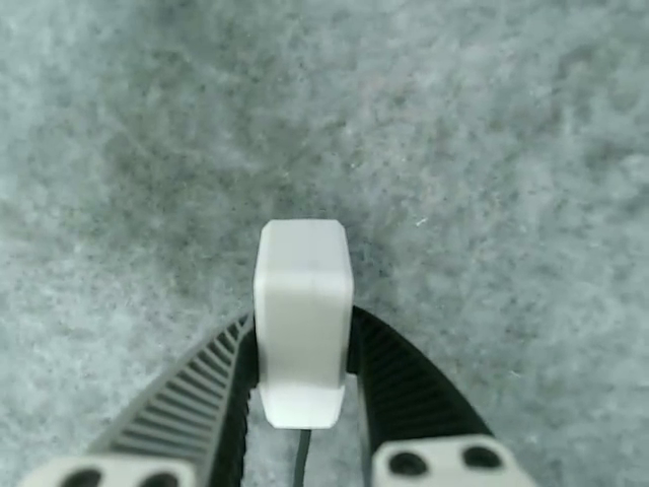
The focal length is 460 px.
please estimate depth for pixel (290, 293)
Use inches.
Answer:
4.1
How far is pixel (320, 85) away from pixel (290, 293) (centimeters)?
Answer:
5.6
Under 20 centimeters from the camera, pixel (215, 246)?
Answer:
yes
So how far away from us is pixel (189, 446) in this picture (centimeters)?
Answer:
7.8
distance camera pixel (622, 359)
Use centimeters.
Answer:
13.2
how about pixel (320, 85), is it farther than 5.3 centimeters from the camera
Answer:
yes
